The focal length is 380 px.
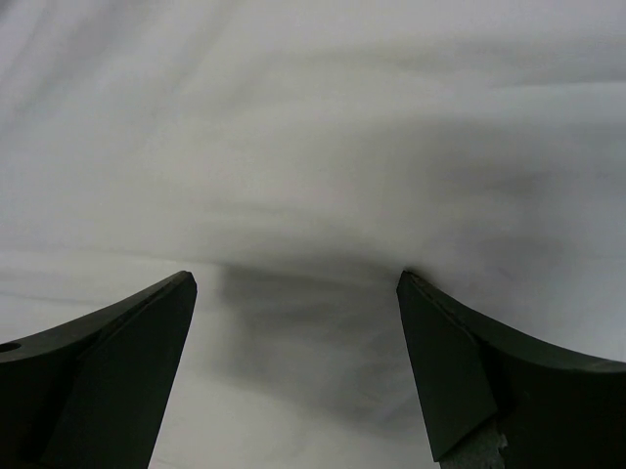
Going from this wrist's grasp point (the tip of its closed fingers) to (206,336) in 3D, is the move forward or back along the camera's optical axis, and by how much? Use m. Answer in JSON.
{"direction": "forward", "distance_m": 0.032}

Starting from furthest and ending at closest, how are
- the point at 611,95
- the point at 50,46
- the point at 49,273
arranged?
the point at 49,273 → the point at 50,46 → the point at 611,95

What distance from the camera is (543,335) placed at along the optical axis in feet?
0.455

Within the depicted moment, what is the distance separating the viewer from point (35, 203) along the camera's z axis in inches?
7.21

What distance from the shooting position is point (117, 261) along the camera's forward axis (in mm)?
181

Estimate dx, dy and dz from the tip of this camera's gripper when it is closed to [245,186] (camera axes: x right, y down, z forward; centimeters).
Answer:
(-2.0, -3.8, 0.2)

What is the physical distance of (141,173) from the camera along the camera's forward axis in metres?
0.162

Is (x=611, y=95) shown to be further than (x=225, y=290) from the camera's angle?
No

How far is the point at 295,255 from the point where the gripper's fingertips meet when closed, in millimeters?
12

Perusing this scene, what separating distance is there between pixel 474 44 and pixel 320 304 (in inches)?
4.23

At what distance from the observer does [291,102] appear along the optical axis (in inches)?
5.37

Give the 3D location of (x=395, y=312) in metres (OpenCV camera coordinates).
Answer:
(0.033, 0.028, 0.151)

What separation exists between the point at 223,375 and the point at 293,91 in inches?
5.30

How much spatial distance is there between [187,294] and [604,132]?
5.78 inches

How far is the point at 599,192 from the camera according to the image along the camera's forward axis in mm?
120

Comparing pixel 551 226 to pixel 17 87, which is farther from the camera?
pixel 17 87

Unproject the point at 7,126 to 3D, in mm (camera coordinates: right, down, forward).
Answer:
(-140, -52, 174)

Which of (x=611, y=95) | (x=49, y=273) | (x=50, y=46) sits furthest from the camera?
(x=49, y=273)

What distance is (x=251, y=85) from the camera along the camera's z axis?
0.138 m

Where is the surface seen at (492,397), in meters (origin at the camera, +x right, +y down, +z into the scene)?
(0.036, 0.031, 0.075)

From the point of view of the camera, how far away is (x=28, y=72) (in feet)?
0.529

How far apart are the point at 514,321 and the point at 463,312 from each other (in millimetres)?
51

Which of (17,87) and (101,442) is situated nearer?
(101,442)

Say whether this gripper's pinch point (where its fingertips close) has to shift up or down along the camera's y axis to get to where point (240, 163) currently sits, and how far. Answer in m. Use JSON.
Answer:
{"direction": "up", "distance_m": 0.046}

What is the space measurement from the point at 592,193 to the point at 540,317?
0.046 m

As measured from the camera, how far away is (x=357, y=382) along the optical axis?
6.57 inches

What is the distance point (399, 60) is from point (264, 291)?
103 mm
